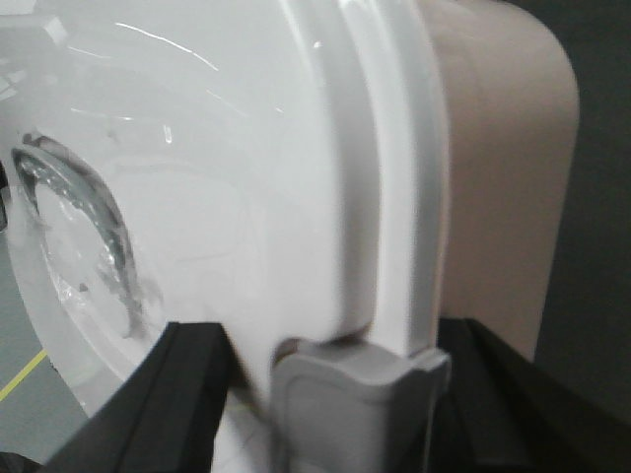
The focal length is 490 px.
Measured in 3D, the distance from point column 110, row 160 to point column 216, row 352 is 6.9 centimeters.
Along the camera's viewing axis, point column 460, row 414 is 7.8 centimeters out.
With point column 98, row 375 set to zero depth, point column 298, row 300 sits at -15.2 centimeters.
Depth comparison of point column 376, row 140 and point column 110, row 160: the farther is point column 110, row 160.
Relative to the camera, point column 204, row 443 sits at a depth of 8.1 centimeters.
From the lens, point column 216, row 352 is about 9.6 centimeters away.
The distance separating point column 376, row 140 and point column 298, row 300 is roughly 3.1 centimeters.
